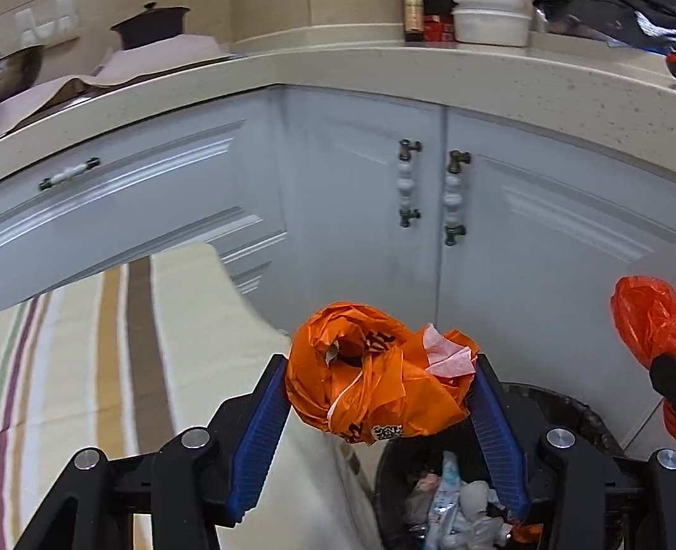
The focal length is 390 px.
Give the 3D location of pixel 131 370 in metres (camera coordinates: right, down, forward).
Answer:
(-0.159, 0.072, 0.261)

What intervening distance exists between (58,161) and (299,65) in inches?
16.95

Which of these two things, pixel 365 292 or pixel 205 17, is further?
pixel 205 17

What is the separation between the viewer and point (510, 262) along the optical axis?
1.346 ft

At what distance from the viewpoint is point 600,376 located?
351 mm

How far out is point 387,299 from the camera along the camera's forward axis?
0.668 m

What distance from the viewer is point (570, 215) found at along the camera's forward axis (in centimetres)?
32.1

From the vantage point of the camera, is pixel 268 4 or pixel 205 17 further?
pixel 205 17

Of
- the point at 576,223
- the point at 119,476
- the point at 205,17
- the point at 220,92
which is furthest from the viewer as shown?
the point at 205,17

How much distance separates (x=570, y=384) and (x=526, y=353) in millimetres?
71

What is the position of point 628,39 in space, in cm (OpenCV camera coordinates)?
(57.4, -48.3, 51.1)

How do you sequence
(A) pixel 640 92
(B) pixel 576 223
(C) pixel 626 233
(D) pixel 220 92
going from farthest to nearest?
(D) pixel 220 92
(B) pixel 576 223
(C) pixel 626 233
(A) pixel 640 92

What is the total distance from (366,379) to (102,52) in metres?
1.214

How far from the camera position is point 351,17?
741mm

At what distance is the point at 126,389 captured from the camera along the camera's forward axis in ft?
0.804

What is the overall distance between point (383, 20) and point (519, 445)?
968 millimetres

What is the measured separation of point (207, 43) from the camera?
0.692m

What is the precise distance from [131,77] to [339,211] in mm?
459

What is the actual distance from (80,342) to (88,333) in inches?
0.49

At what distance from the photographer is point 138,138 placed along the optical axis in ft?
1.860

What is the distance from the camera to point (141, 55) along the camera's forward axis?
0.625m

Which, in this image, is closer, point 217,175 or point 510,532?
point 510,532

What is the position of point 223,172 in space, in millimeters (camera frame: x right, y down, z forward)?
(-219, -192, 694)
